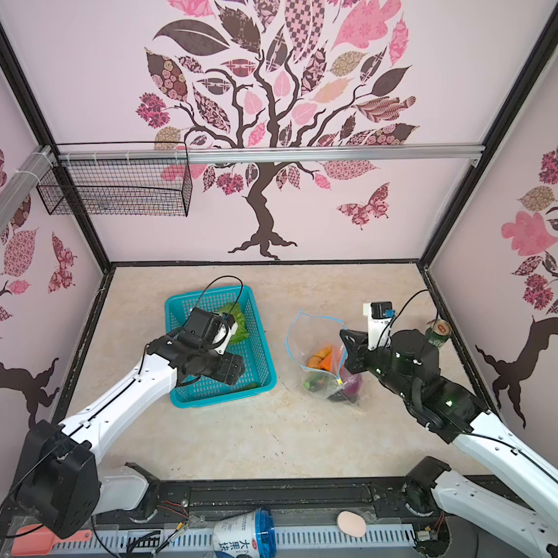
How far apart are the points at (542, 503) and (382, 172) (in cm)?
86.4
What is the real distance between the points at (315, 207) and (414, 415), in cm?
75.4
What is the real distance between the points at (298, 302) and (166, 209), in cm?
51.7
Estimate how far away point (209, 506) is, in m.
0.770
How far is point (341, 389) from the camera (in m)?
0.833
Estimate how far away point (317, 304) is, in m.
1.118
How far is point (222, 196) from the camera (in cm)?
107.3
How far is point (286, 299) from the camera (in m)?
1.140
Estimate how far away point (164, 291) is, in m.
1.165
